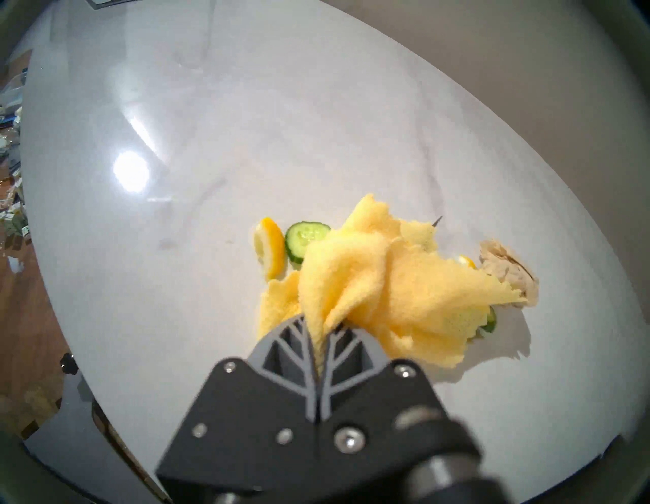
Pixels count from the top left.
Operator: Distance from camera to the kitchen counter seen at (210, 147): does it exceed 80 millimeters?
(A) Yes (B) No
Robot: (A) Yes
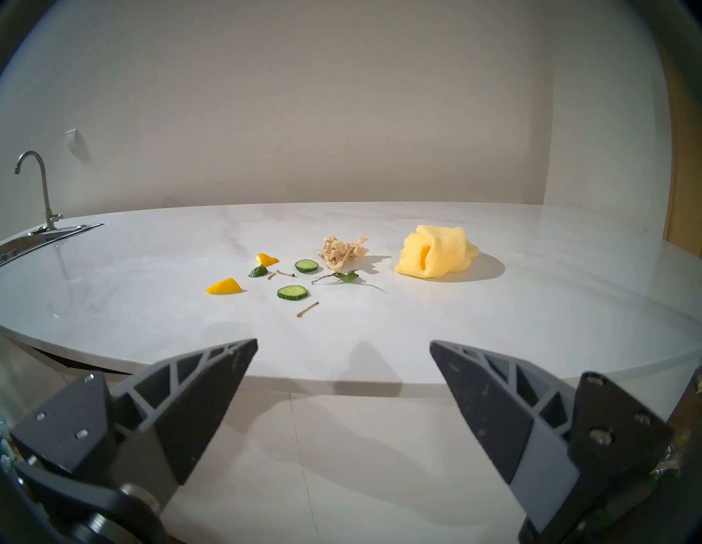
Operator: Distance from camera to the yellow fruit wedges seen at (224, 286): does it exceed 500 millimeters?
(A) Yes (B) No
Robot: (B) No
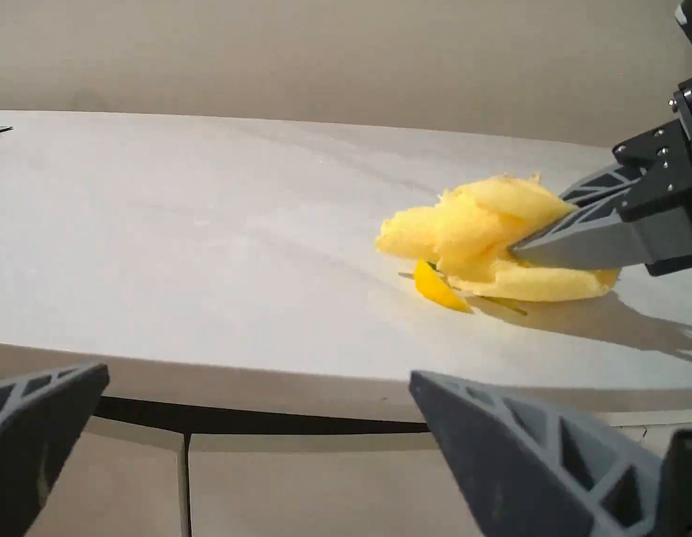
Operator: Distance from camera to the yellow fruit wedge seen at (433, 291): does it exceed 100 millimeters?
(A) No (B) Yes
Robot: (B) Yes
